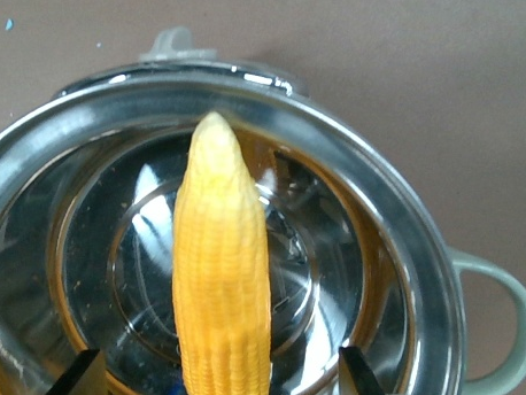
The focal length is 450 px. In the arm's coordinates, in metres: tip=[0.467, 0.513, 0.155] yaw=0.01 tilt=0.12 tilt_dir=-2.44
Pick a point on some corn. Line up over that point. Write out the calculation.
Corn: pixel (219, 287)
Going straight down, the gripper lands at: (231, 330)
Error right in the image ~ -0.004 m
Error up in the image ~ 0.021 m
Image right, in the arm's axes = (cos(yaw), sin(yaw)) = (cos(0.01), sin(0.01)) = (1.000, 0.010)
Image up, in the arm's axes = (-sin(yaw), cos(yaw)) = (-0.010, 1.000)
Move = error right * image right + error up * image up = -0.004 * (1.000, 0.010) + 0.021 * (-0.010, 1.000) = (-0.004, 0.021) m
Goal = tip + move = (0.467, 0.513) + (-0.004, 0.021) = (0.463, 0.534) m
Distance to move = sqrt((-0.004)**2 + 0.021**2) = 0.021 m
Lined up to begin with (within 0.02 m)? 0.021 >= 0.02, so no
